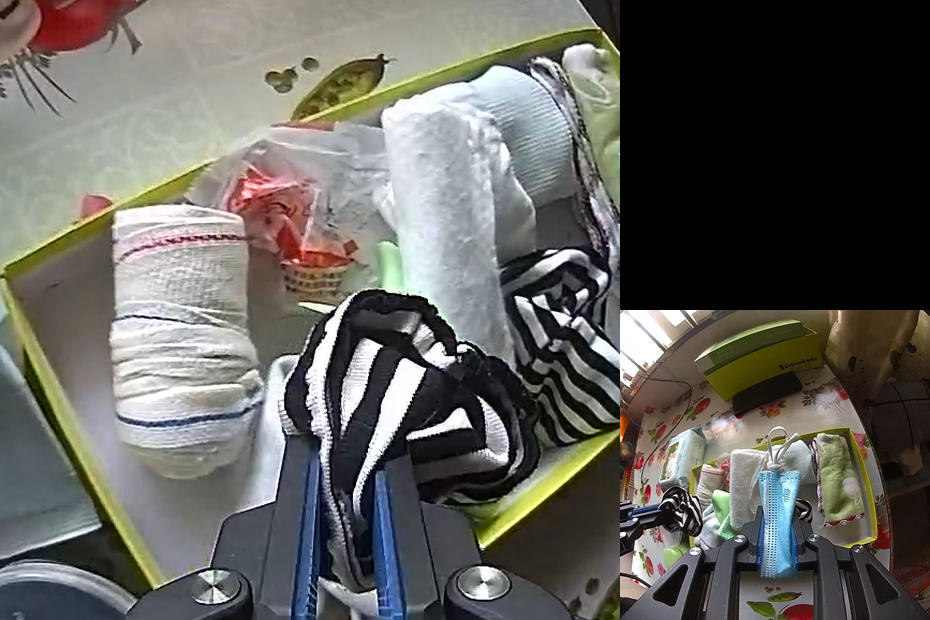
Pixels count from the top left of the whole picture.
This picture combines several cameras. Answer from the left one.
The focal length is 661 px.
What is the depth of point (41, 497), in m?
0.17
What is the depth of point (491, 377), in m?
0.14
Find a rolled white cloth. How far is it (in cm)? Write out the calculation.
Pixel: (186, 337)
Edge pixels: (177, 203), (195, 478)
Apparent size = √((195 - 177)² + (478 - 203)²) = 276 px
Real size ≈ 8.2 cm
Distance from the camera = focal length · real size / apparent size = 661 · 8.2 / 276 = 19.6 cm
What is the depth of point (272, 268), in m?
0.21
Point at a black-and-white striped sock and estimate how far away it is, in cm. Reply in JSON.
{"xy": [396, 395], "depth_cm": 11.9}
